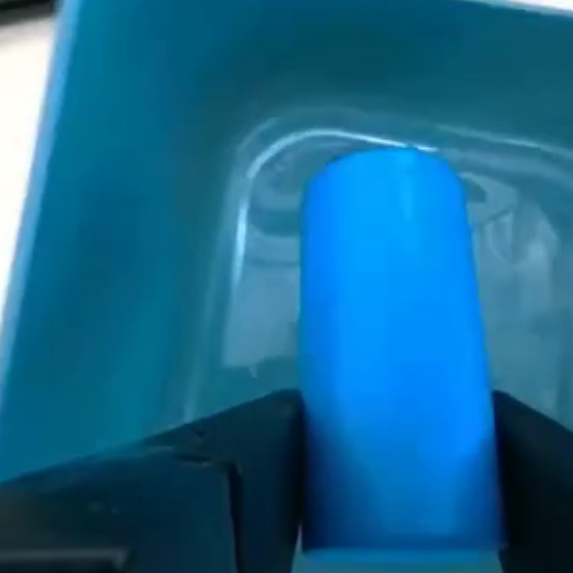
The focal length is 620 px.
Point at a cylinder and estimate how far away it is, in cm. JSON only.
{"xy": [399, 455], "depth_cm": 8.5}
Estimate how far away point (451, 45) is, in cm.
14.1
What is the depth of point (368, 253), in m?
0.097
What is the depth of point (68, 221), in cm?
10.9
